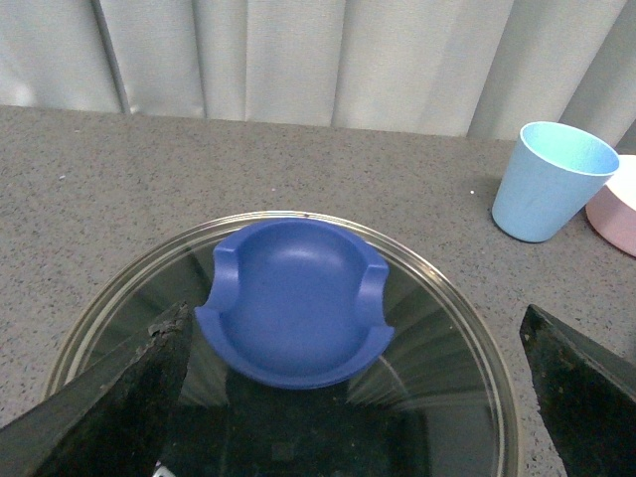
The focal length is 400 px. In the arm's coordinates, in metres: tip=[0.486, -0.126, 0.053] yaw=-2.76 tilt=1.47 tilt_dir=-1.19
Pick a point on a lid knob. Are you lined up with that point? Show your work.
Lid knob: at (293, 304)
Spot straight below the gripper: (350, 347)
Gap right in the image ≈ -0.017 m
Gap up in the image ≈ 0.017 m
Image right, in the arm's axes = (cos(yaw), sin(yaw)) = (cos(-2.76), sin(-2.76)) = (-0.928, -0.372)
Image up, in the arm's axes = (-sin(yaw), cos(yaw)) = (0.372, -0.928)
Move = gap right × image right + gap up × image up = -0.017 × (-0.928, -0.372) + 0.017 × (0.372, -0.928) = (0.022, -0.009) m
New position = tip + move = (0.486, -0.126) + (0.022, -0.009) = (0.508, -0.135) m
Distance to move = √(0.022² + (-0.009)²) = 0.024 m
Lined up (within 0.02 m)? 0.024 ≥ 0.02, so no
